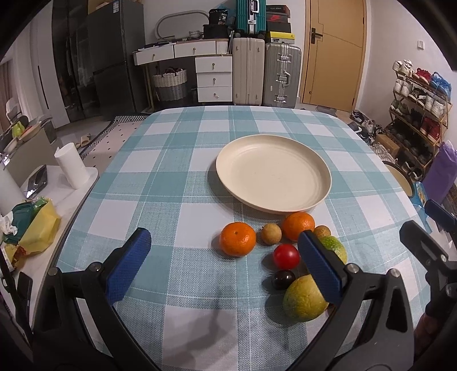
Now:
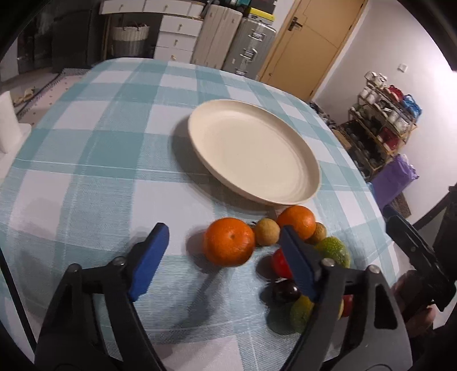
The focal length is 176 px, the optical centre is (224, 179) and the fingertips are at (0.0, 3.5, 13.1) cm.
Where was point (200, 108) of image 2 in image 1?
[225, 148]
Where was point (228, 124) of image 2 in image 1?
[250, 156]
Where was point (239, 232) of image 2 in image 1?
[241, 231]
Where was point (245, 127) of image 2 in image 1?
[264, 155]
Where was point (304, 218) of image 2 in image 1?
[302, 221]
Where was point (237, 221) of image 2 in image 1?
[241, 223]
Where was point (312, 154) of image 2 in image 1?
[325, 167]
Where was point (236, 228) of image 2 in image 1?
[239, 228]
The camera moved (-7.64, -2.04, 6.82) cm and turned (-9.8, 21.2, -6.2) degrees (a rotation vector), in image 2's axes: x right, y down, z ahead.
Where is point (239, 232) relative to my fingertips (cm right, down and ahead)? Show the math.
Match in image 1: (241, 231)
Lens distortion: small
Corrected for the turn = (241, 231) rotated by (9.8, -21.2, 6.2) degrees = (171, 199)
Disparity in x = 171 - 239 = -68 px
Pixels from centre = 171 - 224 = -53 px
Depth = (focal length * move right - pixels from centre * move ahead) / disparity = (176 * (-7.64) - (-53) * 6.82) / (-68) = (-1344.64 - (-361.46)) / (-68) = -983.18 / (-68) = 14.5 cm
Right of the camera ~ 1.3 cm
Down from the camera ~ 4.5 cm
Offset = (right, down, depth) - fingertips = (1.3, 4.5, 14.5) - (0.0, 3.5, 13.1) = (1.3, 1.0, 1.4) cm
Would closing now pinch that exact spot? maybe
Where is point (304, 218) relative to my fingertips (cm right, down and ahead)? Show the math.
Match in image 1: (302, 221)
Lens distortion: small
Corrected for the turn = (302, 221) rotated by (9.8, -21.2, 6.2) degrees = (228, 192)
Disparity in x = 228 - 304 = -76 px
Pixels from centre = 228 - 224 = 4 px
Depth = (focal length * move right - pixels from centre * move ahead) / disparity = (176 * (-7.64) - 4 * 6.82) / (-76) = (-1344.64 - 27.28) / (-76) = -1371.92 / (-76) = 18.1 cm
Right of the camera ~ 9.2 cm
Down from the camera ~ 4.4 cm
Offset = (right, down, depth) - fingertips = (9.2, 4.4, 18.1) - (0.0, 3.5, 13.1) = (9.2, 0.9, 5.0) cm
Would closing now pinch that exact spot? no
